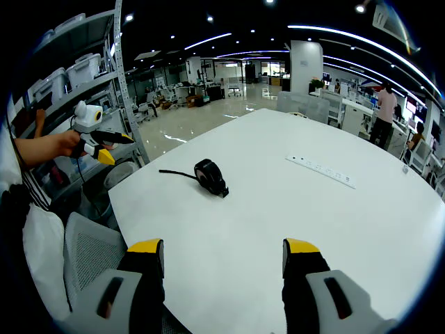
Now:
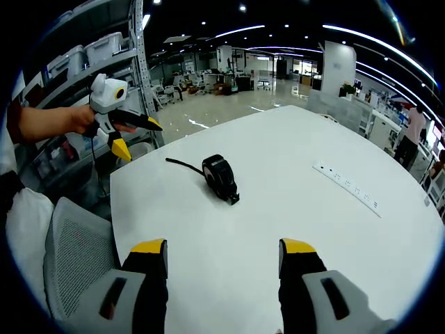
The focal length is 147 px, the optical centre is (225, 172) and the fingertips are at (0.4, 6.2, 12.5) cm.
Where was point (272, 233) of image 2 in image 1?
[263, 222]
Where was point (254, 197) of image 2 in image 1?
[243, 191]
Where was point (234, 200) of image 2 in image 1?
[225, 193]
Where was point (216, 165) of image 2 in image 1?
[207, 167]
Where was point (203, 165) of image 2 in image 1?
[195, 169]
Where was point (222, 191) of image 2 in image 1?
[214, 187]
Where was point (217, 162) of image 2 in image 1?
[207, 164]
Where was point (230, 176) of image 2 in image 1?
[219, 174]
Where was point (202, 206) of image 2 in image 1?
[198, 204]
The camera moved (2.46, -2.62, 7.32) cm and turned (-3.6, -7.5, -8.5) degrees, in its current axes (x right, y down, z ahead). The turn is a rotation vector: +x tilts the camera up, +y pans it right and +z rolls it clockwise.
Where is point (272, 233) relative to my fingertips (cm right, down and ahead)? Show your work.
Match in image 1: (263, 222)
Lens distortion: too large to triangulate
Depth ~ 26.2 cm
Right of the camera ~ 9.2 cm
Down from the camera ~ 12.1 cm
From the fingertips = (right, down, depth) - fingertips = (9.2, 12.1, 26.2) - (0.4, 6.2, 12.5) = (8.8, 5.9, 13.7) cm
Would the fingertips close on that exact spot? no
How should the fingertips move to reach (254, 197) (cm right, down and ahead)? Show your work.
Match in image 1: (243, 191)
Lens distortion: too large to triangulate
Depth ~ 33.5 cm
Right of the camera ~ 6.9 cm
Down from the camera ~ 5.8 cm
From the fingertips = (right, down, depth) - fingertips = (6.9, 5.8, 33.5) - (0.4, 6.2, 12.5) = (6.5, -0.4, 21.0) cm
Would the fingertips close on that exact spot? no
